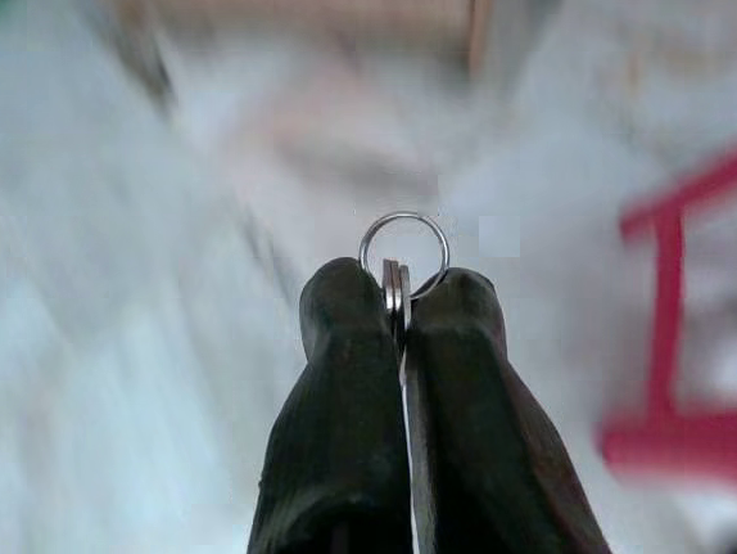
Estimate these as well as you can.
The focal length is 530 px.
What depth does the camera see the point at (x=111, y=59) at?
33.2 in
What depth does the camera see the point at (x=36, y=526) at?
25.6 in
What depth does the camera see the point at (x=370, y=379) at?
2.6 in
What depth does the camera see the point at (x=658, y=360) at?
20.1 in
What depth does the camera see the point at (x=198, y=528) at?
24.6 in
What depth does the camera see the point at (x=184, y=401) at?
26.3 in
